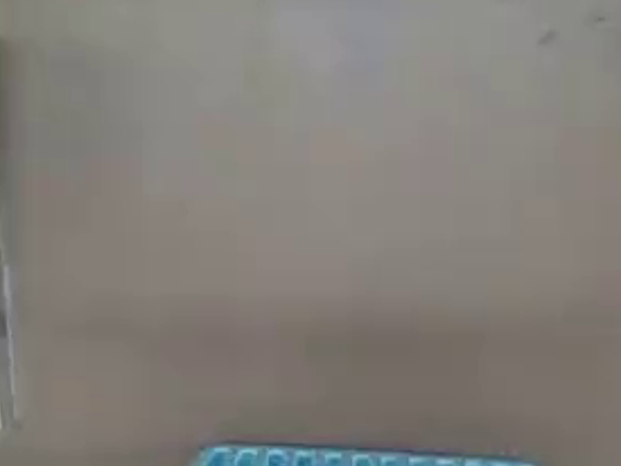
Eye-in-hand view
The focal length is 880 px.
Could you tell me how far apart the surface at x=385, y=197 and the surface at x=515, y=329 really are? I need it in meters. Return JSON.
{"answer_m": 0.126}
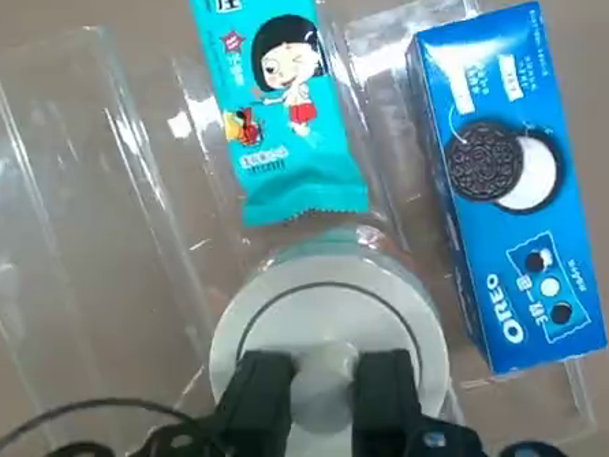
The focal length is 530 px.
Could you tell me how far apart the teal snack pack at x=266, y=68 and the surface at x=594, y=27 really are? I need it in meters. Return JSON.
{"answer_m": 0.228}
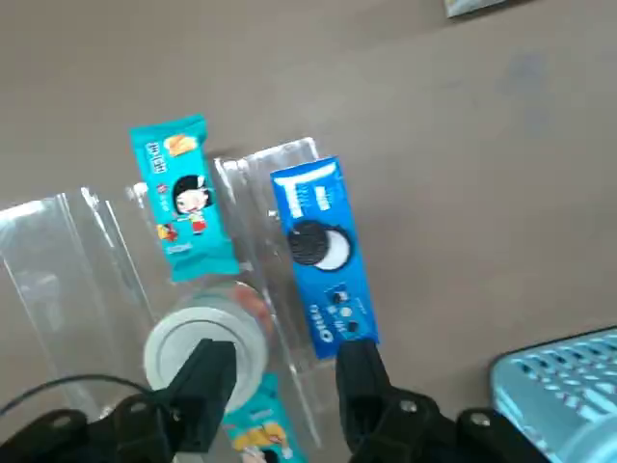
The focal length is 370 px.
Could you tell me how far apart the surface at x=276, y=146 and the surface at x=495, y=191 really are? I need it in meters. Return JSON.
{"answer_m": 0.246}
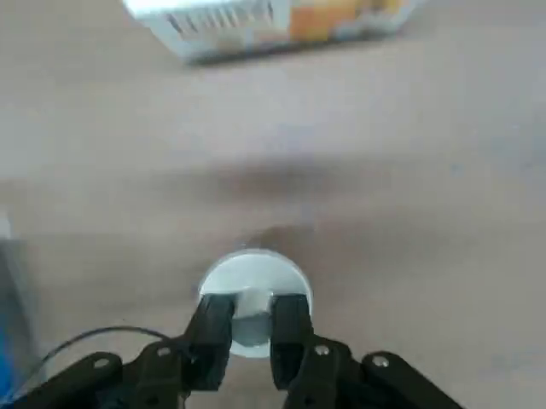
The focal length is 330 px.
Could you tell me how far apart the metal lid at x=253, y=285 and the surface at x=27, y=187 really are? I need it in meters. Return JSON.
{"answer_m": 0.215}
